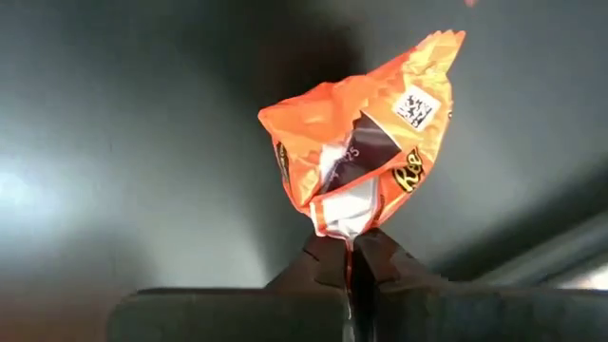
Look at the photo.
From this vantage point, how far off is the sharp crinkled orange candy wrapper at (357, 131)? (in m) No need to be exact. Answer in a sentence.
From the viewpoint of this photo, the sharp crinkled orange candy wrapper at (357, 131) is 0.08 m away.
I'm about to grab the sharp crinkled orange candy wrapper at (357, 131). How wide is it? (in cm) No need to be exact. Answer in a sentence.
To grasp the sharp crinkled orange candy wrapper at (357, 131), the gripper must open about 4 cm.
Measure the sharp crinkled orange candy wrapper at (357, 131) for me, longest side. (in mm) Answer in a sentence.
Judging from the image, the sharp crinkled orange candy wrapper at (357, 131) is about 52 mm long.
